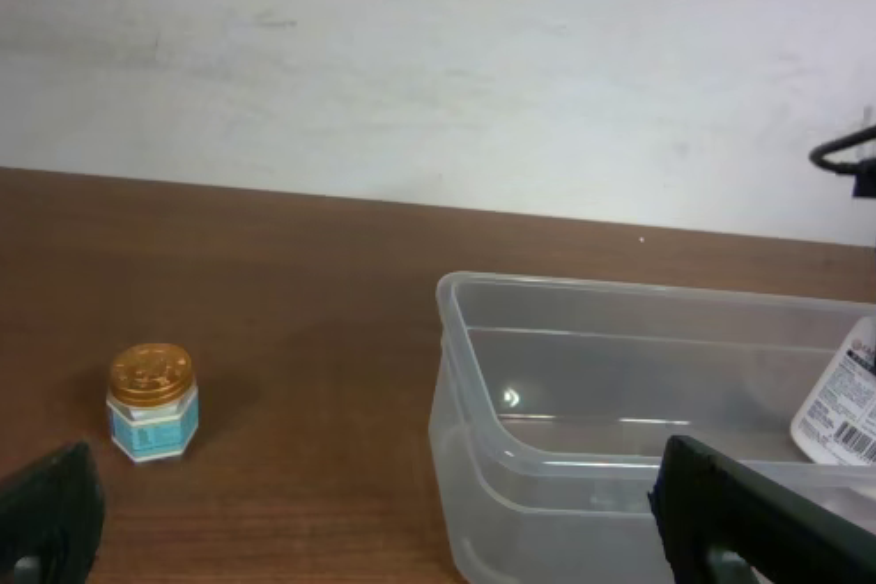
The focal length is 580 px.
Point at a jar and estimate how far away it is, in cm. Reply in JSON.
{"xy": [153, 395], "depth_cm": 27.5}
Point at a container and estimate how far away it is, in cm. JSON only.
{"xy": [591, 368], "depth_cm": 35.0}
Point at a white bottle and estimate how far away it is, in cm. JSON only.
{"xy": [868, 422], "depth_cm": 33.5}
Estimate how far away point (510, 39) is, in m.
0.569
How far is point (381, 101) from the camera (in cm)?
58.7
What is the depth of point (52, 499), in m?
0.081
